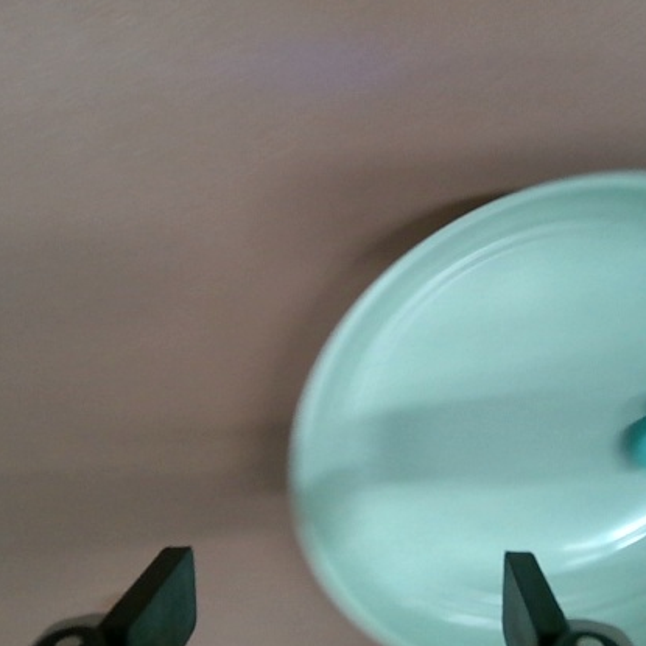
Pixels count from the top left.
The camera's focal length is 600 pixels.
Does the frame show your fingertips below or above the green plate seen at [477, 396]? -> below
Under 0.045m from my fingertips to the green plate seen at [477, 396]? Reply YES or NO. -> NO
